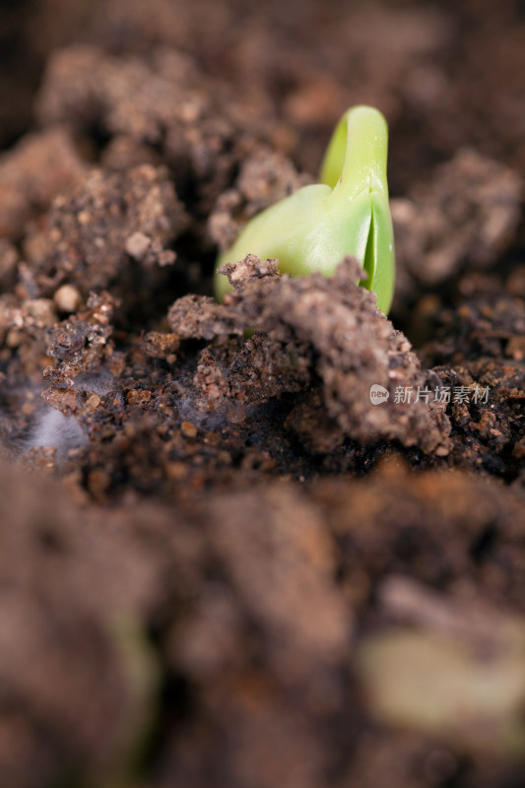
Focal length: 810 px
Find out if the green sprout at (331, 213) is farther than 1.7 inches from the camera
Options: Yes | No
Yes
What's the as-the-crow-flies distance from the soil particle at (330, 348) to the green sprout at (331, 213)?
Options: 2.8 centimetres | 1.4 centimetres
1.4 centimetres
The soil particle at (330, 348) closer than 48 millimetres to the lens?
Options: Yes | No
No
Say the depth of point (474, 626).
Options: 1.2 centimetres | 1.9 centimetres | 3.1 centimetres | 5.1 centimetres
5.1 centimetres
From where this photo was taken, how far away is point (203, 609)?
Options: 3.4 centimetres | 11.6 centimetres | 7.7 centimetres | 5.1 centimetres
5.1 centimetres
